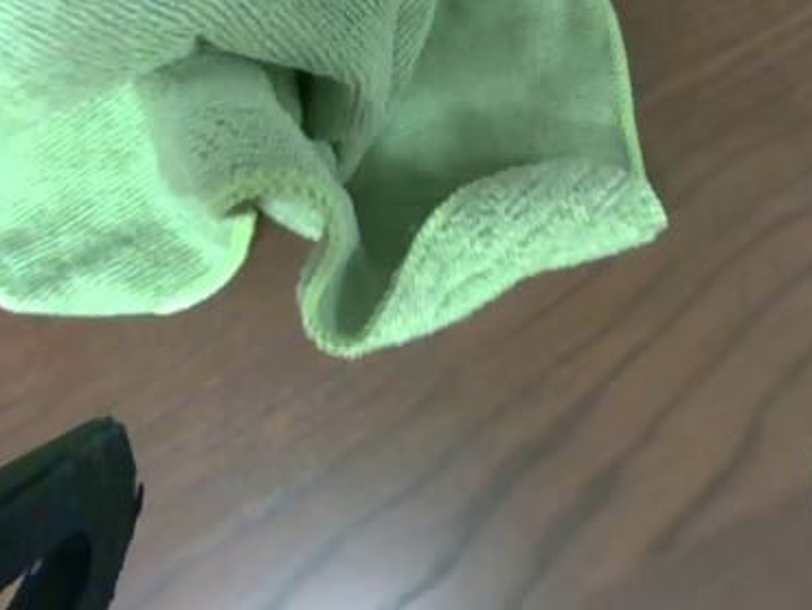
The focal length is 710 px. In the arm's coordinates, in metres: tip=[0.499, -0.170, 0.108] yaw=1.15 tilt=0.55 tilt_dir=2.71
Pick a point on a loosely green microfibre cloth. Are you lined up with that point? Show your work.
Loosely green microfibre cloth: pixel (246, 29)
Going straight down, the gripper lands at: (461, 381)
Gap right in the picture ≈ -0.045 m
Gap up in the picture ≈ 0.079 m
Picture right, in the arm's axes = (cos(yaw), sin(yaw)) = (cos(1.15), sin(1.15)) = (0.408, 0.913)
Picture up, in the arm's axes = (-sin(yaw), cos(yaw)) = (-0.913, 0.408)
Move = gap right * picture right + gap up * picture up = -0.045 * (0.408, 0.913) + 0.079 * (-0.913, 0.408) = (-0.090, -0.009) m
New position = tip + move = (0.499, -0.170) + (-0.090, -0.009) = (0.409, -0.179) m
Length of the move = sqrt((-0.090)^2 + (-0.009)^2) = 0.090 m
Lined up (within 0.02 m)? 0.090 >= 0.02, so no
